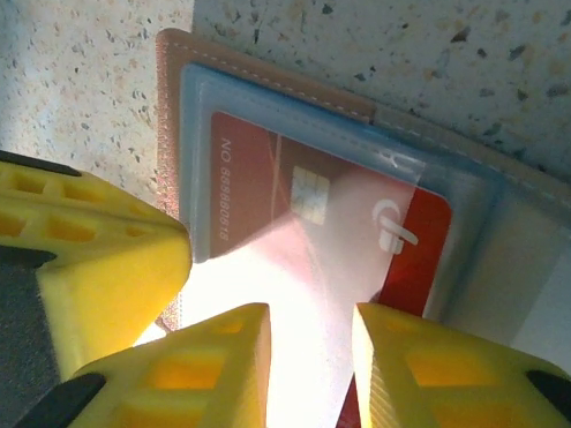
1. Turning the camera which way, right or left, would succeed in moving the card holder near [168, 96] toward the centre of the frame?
Left
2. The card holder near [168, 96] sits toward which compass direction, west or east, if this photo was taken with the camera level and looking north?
West
